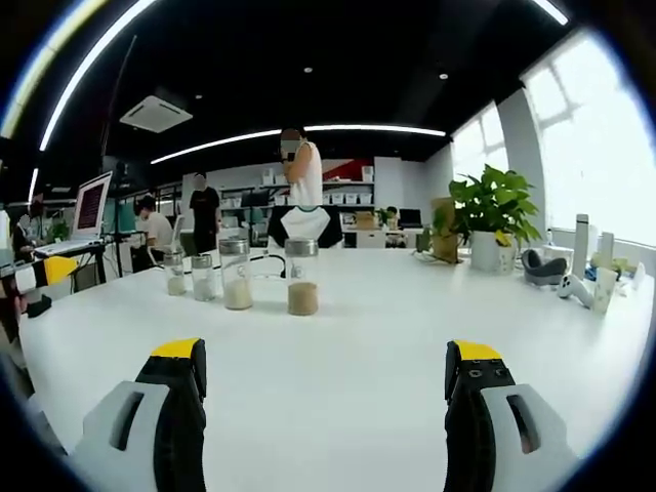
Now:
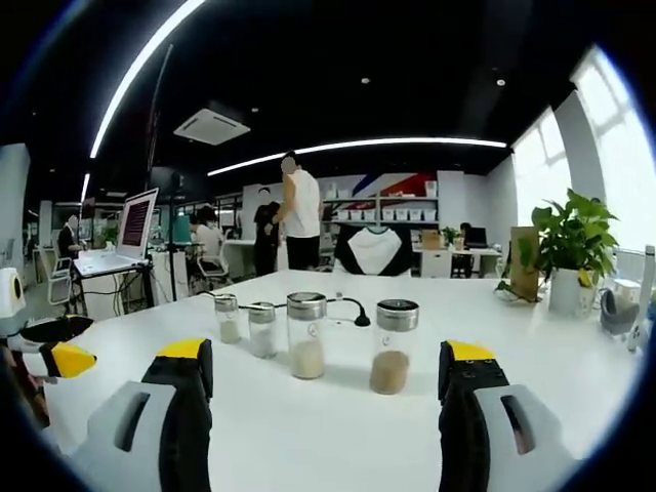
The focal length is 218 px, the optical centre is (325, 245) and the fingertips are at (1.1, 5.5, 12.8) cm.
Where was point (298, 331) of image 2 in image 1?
[229, 273]
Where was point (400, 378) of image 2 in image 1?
[311, 300]
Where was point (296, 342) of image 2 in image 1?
[228, 282]
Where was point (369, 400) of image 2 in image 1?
[288, 321]
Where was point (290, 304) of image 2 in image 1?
[220, 243]
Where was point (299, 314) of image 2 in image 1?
[228, 250]
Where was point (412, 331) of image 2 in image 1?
[314, 258]
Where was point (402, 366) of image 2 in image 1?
[310, 289]
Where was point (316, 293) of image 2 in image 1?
[242, 237]
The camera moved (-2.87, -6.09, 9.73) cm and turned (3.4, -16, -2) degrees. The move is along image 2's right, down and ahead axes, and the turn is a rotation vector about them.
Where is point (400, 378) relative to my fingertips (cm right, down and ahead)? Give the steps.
Same point in image 1: (311, 300)
Lens distortion: too large to triangulate
Depth by eye ≈ 22.9 cm
Right of the camera ≈ 9.5 cm
Down from the camera ≈ 17.1 cm
Offset = (right, down, depth) − fingertips = (9.5, 17.1, 22.9) − (1.1, 5.5, 12.8) = (8.4, 11.6, 10.1) cm
Is that point where the fingertips would close? no
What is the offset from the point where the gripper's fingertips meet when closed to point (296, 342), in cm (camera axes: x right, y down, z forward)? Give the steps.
Same point in image 1: (228, 282)
Lens distortion: too large to triangulate
Depth by eye ≈ 26.6 cm
Right of the camera ≈ -3.9 cm
Down from the camera ≈ 12.9 cm
Offset = (right, down, depth) − fingertips = (-3.9, 12.9, 26.6) − (1.1, 5.5, 12.8) = (-5.0, 7.4, 13.8) cm
Is that point where the fingertips would close? no
